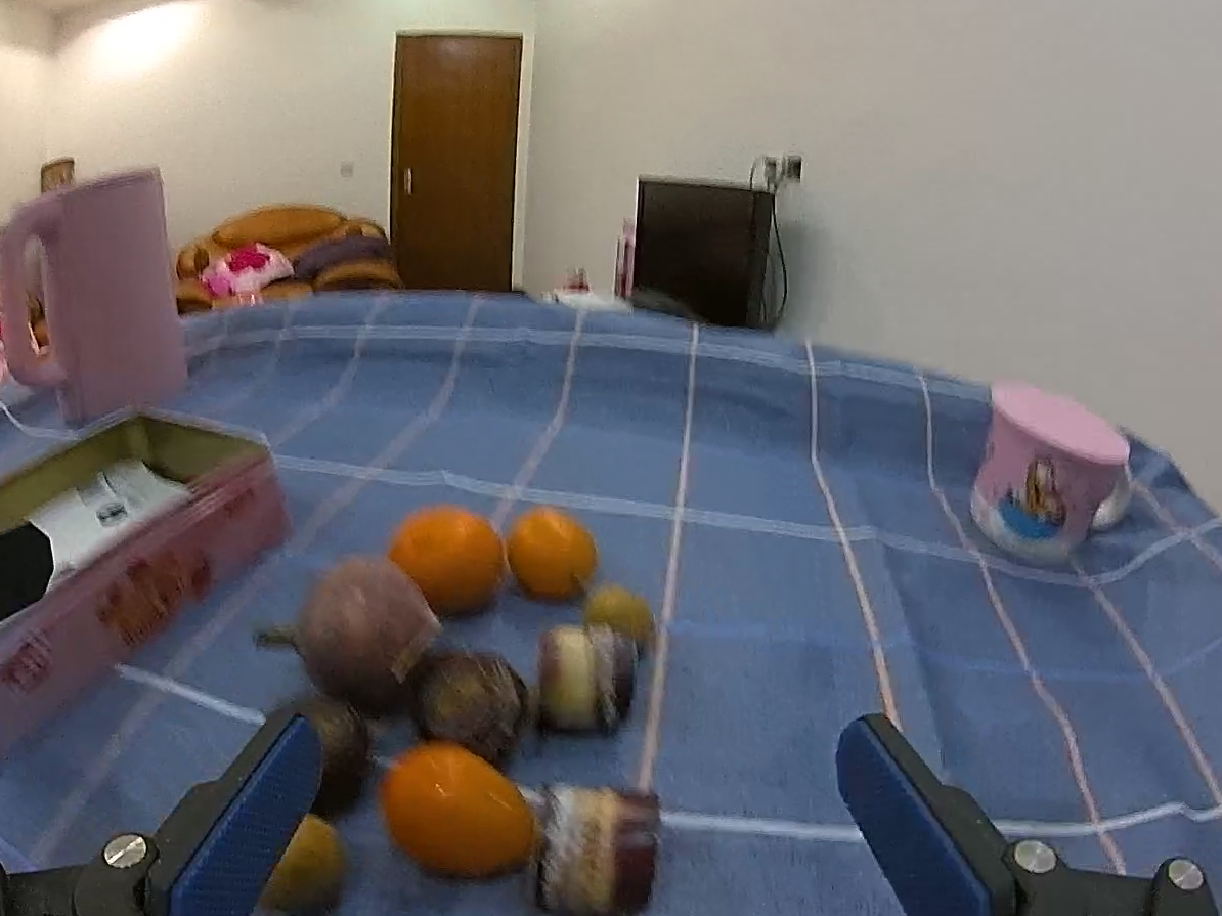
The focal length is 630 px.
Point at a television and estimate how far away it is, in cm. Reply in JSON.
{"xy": [702, 235], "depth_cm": 168.1}
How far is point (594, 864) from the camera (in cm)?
13.2
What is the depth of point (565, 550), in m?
0.251
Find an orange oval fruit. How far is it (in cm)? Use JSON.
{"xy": [446, 550], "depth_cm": 23.5}
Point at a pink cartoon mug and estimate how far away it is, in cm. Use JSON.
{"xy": [1049, 485], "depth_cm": 28.6}
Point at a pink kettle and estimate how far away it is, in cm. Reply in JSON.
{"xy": [99, 273], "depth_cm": 37.4}
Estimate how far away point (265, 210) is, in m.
3.244
